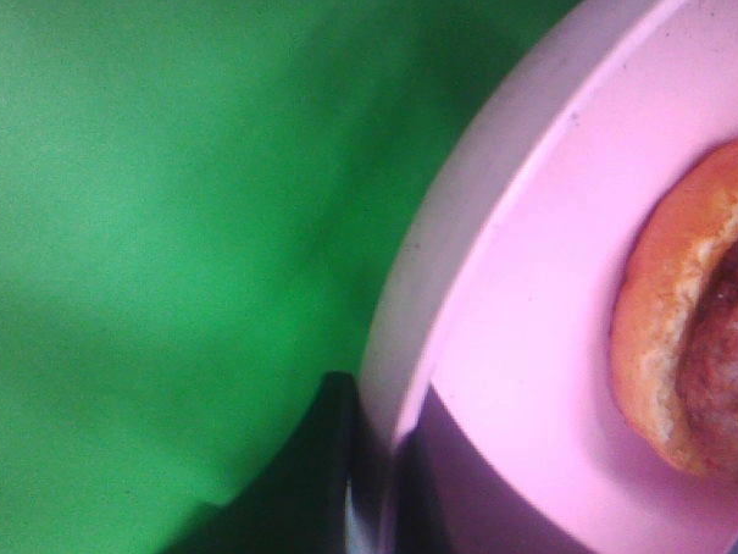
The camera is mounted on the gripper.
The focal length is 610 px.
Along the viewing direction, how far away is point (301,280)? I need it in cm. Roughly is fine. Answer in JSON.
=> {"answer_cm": 21}
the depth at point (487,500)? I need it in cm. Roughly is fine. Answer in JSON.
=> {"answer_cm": 8}
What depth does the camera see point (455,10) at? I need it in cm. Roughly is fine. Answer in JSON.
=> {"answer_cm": 20}
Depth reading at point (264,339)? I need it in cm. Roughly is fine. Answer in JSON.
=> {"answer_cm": 21}
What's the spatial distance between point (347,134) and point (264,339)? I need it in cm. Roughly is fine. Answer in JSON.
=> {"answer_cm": 7}
